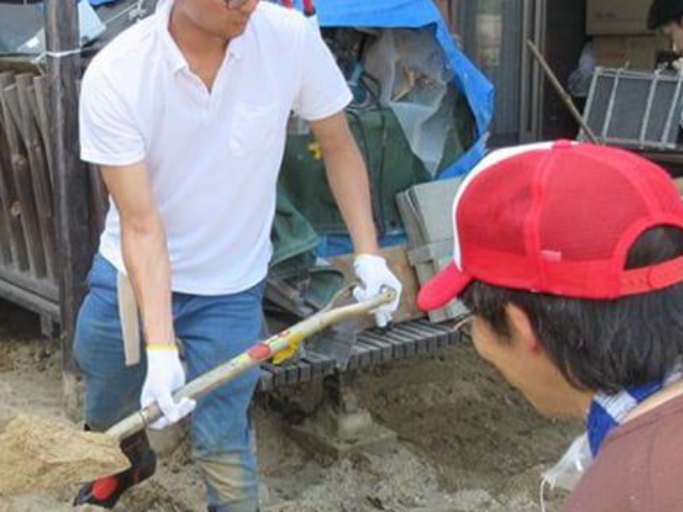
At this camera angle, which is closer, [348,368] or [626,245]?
[626,245]

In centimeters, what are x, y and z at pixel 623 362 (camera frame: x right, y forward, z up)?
(31, 136, -12)

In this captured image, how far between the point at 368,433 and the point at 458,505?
1.54 feet

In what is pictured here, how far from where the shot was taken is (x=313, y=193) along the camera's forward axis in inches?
185

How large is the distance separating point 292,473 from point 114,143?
214 cm

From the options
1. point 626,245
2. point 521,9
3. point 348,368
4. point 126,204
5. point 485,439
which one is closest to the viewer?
point 626,245

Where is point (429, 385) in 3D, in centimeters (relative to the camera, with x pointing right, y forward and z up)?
(40, 543, -59)

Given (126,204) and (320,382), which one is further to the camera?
(320,382)

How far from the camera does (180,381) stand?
2899 millimetres

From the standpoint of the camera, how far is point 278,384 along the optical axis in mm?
4186

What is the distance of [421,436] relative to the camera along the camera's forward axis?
5094mm

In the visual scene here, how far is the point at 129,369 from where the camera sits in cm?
341

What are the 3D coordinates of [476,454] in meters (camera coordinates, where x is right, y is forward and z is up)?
(0.56, 5.02, -0.84)

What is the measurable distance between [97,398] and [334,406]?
56.7 inches

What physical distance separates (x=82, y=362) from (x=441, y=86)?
215 cm

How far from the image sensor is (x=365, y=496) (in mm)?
4467

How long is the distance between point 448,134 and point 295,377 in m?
1.41

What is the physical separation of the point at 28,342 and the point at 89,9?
5.58 feet

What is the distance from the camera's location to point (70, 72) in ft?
13.8

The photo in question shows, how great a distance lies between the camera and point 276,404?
16.5 ft

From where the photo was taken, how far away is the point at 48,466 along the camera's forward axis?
2.62 metres

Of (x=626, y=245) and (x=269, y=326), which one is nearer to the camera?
(x=626, y=245)

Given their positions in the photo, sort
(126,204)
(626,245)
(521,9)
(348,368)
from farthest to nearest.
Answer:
(521,9) > (348,368) > (126,204) > (626,245)
